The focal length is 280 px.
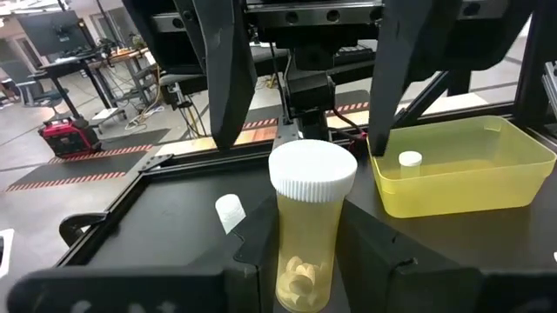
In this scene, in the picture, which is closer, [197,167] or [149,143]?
[197,167]

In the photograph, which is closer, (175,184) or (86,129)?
(175,184)

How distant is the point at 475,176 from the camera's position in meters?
0.309

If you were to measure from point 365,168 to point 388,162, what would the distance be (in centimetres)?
3.9

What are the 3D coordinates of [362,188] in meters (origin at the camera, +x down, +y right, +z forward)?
(0.044, 0.122, 0.422)

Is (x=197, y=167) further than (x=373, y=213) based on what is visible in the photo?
Yes

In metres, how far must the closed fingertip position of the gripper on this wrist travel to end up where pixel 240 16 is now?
0.086

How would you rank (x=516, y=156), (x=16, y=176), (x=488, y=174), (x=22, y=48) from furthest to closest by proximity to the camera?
(x=22, y=48), (x=16, y=176), (x=516, y=156), (x=488, y=174)

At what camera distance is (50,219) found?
2.122 m

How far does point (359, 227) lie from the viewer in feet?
0.256

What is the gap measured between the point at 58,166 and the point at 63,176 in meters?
0.376

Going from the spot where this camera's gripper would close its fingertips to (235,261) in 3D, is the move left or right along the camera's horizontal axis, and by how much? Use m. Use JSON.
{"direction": "left", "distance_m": 0.020}

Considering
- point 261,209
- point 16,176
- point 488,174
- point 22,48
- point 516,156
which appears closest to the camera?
point 261,209

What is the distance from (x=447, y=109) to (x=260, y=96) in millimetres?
3014

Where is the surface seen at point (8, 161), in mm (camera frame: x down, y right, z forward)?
(27, -3290, 3365)

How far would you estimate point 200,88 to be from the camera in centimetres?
81.7

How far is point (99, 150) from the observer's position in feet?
10.356

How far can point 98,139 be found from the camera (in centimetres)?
343.4

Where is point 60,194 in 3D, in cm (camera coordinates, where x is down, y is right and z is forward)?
(30.9, -192.7, 243.6)

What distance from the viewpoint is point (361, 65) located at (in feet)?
2.581

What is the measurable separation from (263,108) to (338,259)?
3.084 metres

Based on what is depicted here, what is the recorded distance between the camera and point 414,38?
0.096m

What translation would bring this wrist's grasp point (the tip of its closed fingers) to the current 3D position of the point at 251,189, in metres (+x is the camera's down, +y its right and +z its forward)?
(0.032, -0.060, 0.372)

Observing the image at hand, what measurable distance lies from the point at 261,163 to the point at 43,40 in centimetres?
408.3

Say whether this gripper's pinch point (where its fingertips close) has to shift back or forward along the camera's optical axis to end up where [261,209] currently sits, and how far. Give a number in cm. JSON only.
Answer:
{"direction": "back", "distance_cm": 1.9}

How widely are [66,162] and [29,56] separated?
1.755 meters

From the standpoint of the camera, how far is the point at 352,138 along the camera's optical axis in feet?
1.691
